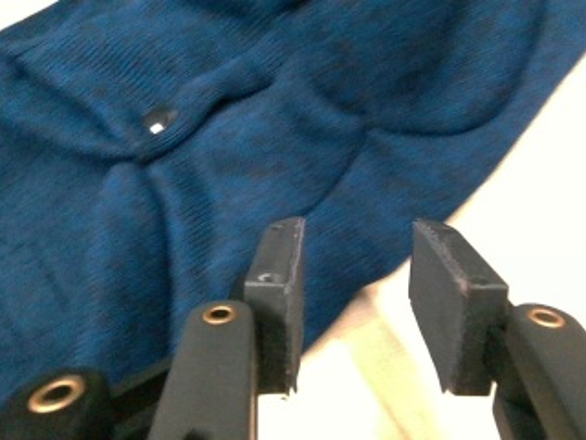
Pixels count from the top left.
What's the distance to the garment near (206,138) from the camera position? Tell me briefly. Around 5.8 inches.
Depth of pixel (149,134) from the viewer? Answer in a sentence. Pixel (149,134) sits about 5.8 inches away.
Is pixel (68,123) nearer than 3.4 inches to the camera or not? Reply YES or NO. NO.
